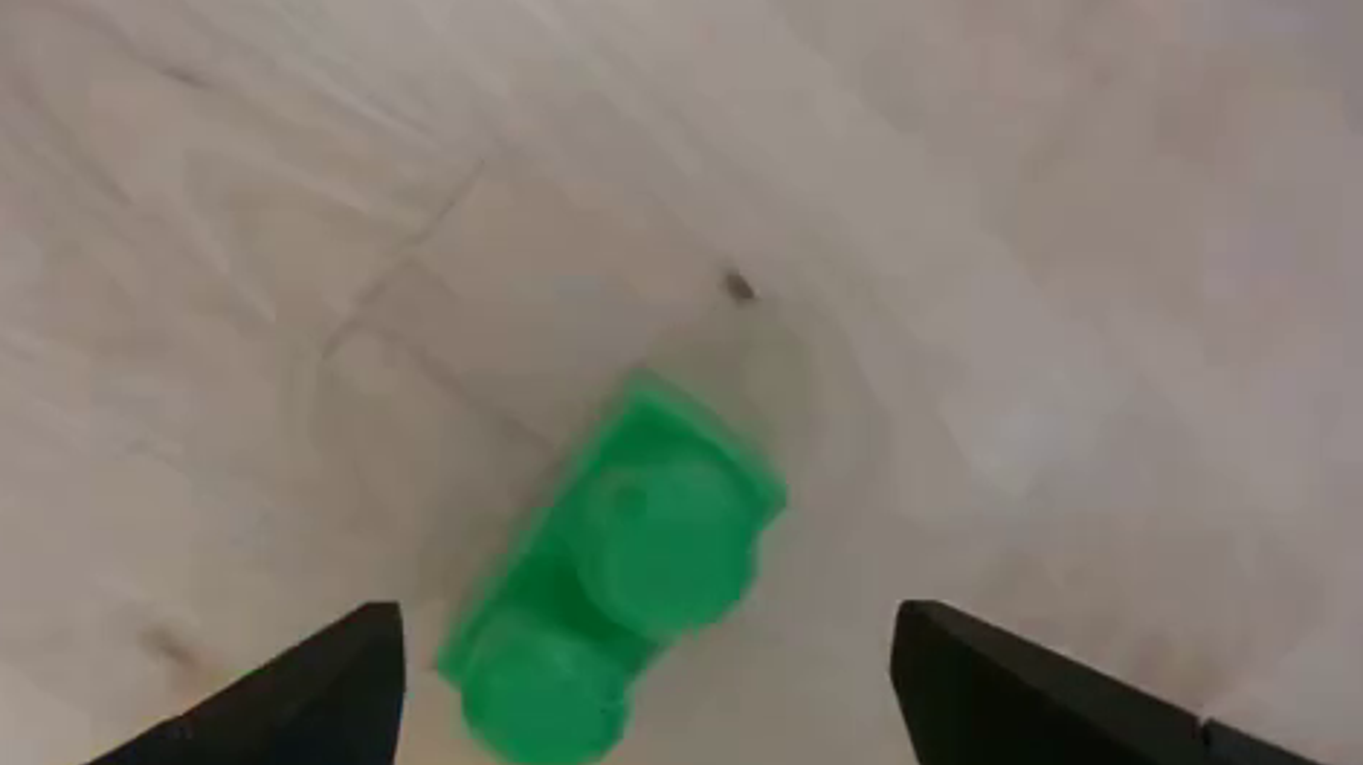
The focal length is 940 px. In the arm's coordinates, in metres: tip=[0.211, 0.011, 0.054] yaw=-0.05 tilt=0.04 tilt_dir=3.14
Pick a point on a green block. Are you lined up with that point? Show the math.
Green block: pixel (627, 569)
Where the gripper would land: (638, 514)
Error right in the picture ≈ -0.002 m
Error up in the picture ≈ -0.008 m
Picture right, in the arm's axes = (cos(yaw), sin(yaw)) = (cos(-0.05), sin(-0.05)) = (0.999, -0.050)
Picture up, in the arm's axes = (-sin(yaw), cos(yaw)) = (0.050, 0.999)
Move = error right × picture right + error up × picture up = -0.002 × (0.999, -0.050) + (-0.008) × (0.050, 0.999) = (-0.002, -0.008) m
Target = tip + move = (0.211, 0.011) + (-0.002, -0.008) = (0.209, 0.003) m
Length of the move = √((-0.002)² + (-0.008)²) = 0.008 m
Lined up (within 0.02 m)? 0.008 < 0.02, so yes
